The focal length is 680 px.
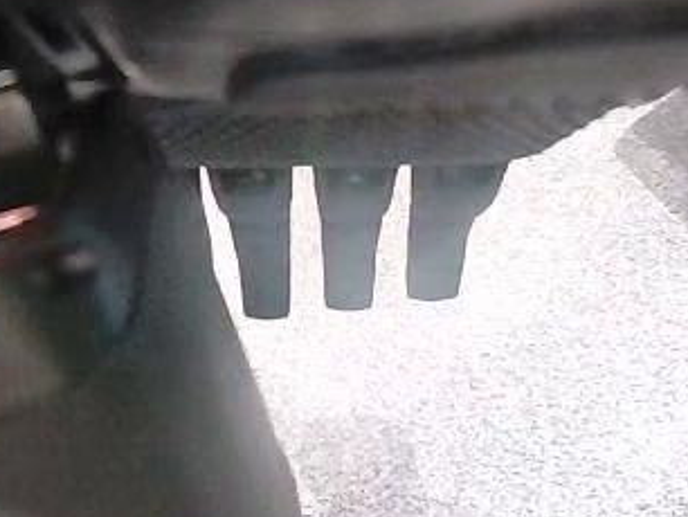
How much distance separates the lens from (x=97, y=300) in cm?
5.9

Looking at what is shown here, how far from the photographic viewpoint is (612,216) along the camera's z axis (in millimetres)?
680

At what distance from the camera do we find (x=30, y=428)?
0.195ft

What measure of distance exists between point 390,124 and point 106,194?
0.03 meters

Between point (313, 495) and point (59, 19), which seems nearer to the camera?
point (59, 19)

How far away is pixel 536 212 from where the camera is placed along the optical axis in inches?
26.92

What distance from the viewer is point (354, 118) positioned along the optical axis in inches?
2.72

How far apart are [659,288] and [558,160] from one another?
0.16 metres

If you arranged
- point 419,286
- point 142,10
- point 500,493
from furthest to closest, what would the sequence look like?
point 500,493, point 419,286, point 142,10

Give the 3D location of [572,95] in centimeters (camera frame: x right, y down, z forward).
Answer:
(2.1, -1.5, 6.8)

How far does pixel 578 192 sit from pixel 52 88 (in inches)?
26.90

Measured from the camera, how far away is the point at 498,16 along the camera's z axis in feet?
0.19

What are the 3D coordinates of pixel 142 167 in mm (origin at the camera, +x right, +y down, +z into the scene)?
(-19, -9, 64)

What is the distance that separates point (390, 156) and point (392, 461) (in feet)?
1.78

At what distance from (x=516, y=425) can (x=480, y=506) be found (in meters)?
0.08

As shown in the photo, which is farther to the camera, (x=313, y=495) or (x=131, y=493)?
(x=313, y=495)

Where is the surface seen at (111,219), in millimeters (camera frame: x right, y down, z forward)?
(-21, -4, 60)

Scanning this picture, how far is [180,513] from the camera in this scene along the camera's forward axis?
7.0 cm

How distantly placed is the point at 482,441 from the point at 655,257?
240 mm

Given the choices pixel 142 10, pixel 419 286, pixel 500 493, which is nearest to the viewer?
pixel 142 10

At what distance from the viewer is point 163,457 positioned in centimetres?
6.7

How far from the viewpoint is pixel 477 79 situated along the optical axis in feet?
0.21
